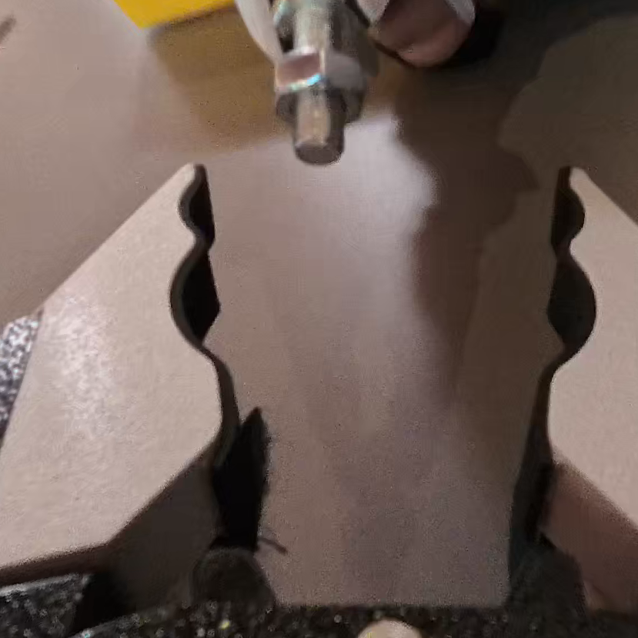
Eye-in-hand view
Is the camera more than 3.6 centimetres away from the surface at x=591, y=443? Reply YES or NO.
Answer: YES
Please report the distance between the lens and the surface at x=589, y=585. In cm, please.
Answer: 7.2 centimetres
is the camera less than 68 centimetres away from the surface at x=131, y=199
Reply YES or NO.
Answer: YES
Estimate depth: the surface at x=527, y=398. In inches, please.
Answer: 6.5 inches
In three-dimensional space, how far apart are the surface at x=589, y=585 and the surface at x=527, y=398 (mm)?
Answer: 97 millimetres
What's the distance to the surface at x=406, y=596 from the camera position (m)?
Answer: 0.157 metres
